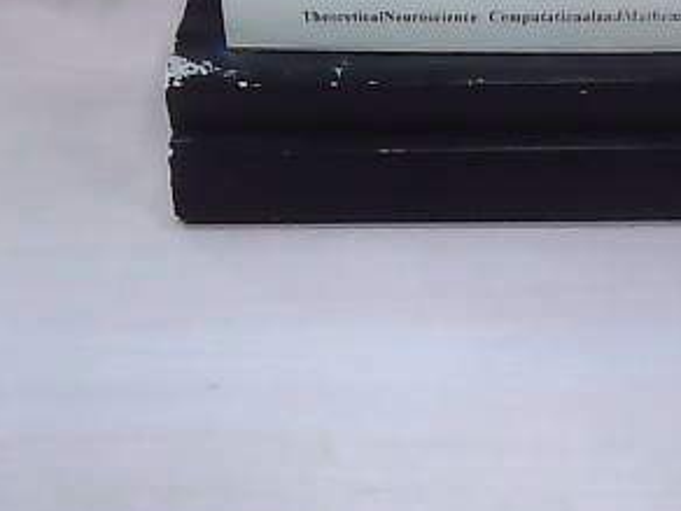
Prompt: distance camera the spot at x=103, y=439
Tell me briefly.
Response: I'd say 287 millimetres.

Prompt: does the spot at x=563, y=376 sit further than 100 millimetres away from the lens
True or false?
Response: True.

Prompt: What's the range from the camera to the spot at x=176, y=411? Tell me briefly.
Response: Roughly 294 millimetres.

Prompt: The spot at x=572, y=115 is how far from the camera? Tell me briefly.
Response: Its depth is about 357 millimetres.

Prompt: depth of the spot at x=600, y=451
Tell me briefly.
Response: That's 277 millimetres.

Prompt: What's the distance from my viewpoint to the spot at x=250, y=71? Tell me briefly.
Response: 358 millimetres, roughly.

